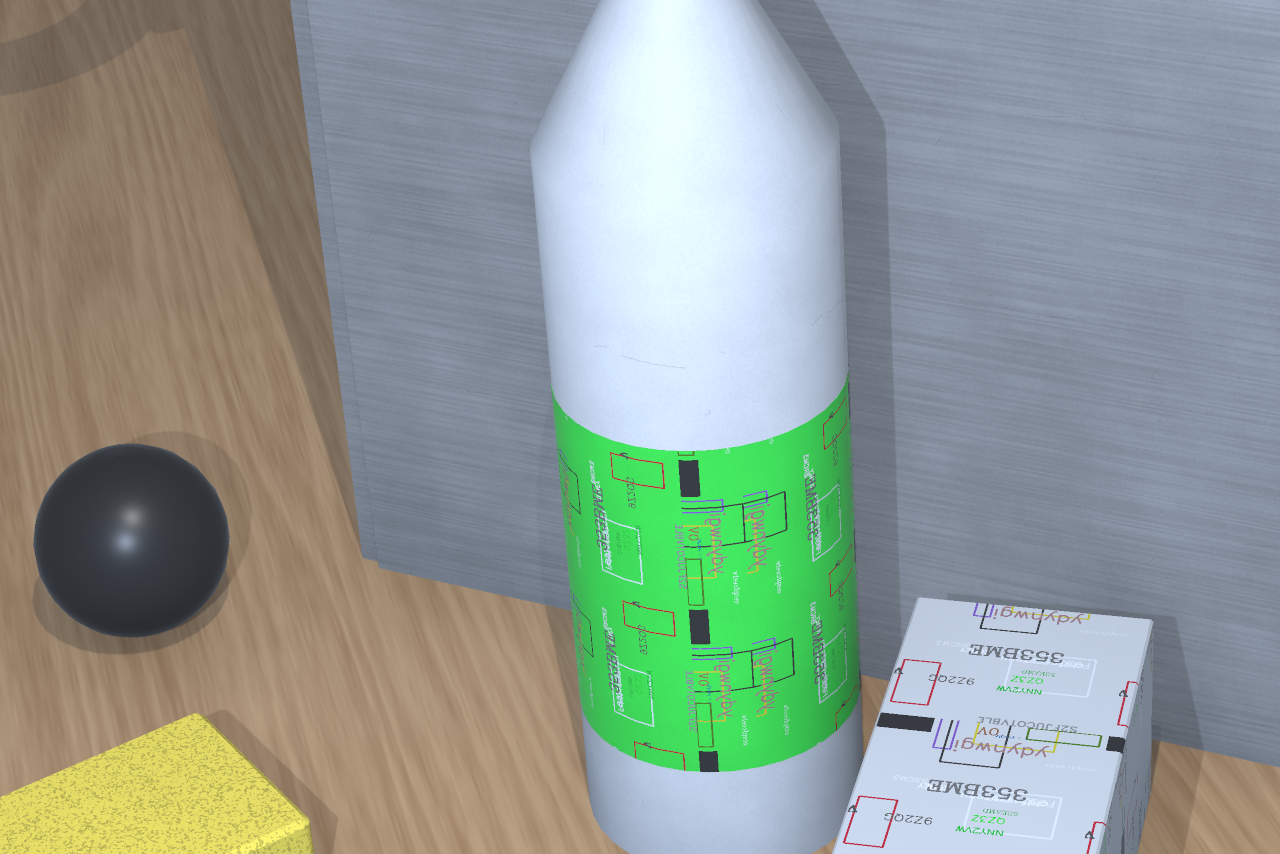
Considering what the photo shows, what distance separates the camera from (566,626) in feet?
3.85

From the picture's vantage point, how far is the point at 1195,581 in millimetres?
1060

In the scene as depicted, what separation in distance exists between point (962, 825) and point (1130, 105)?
212 millimetres

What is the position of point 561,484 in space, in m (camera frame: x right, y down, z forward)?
(-0.023, 0.017, 1.023)

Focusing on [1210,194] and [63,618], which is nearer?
[1210,194]

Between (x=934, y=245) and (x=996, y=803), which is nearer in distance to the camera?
(x=996, y=803)

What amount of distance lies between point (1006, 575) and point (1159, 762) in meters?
0.08

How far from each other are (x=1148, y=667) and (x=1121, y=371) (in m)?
0.09

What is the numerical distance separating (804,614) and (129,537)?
25.5cm

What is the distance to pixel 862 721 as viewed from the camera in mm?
1117

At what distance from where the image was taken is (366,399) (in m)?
1.17

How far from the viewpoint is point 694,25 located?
930mm

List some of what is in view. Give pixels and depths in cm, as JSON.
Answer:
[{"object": "ball", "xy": [131, 540], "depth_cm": 114.3}]

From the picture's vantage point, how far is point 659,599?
3.295 ft

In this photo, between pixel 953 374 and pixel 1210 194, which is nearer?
pixel 1210 194

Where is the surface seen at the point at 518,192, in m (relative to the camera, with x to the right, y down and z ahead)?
(-0.039, -0.075, 1.099)

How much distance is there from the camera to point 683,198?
933 millimetres

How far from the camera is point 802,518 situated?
1.00 metres
